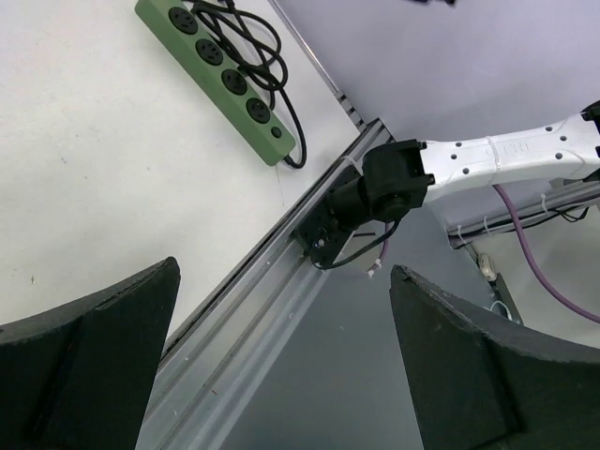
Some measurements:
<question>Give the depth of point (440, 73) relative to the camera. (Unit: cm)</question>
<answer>64.1</answer>
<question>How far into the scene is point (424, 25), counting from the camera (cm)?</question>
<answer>61.0</answer>
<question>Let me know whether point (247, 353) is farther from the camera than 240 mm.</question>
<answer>Yes.</answer>
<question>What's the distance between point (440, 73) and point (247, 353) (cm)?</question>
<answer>56.7</answer>
